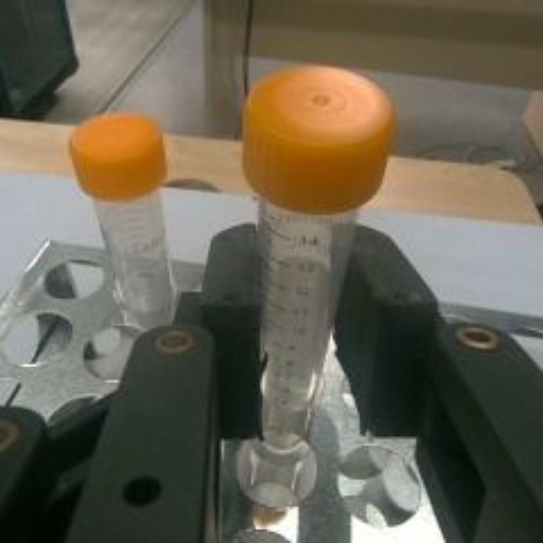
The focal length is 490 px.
Input: Which direction, right or left, must x grow across the image so that the orange cap at (317, 116) gets a smaller x than the orange-capped tube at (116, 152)?
Output: left
Input: To get the orange-capped tube more centred, should the arm rotate the camera a bit right?
Output: no
Input: Advising a photographer using on-camera flash on two matching objects: which risks being overexposed, the orange cap at (317, 116) or the orange-capped tube?
Output: the orange cap
Input: If the orange cap at (317, 116) and the orange-capped tube swapped places, would the orange cap at (317, 116) look smaller to the camera afterward?
Output: yes
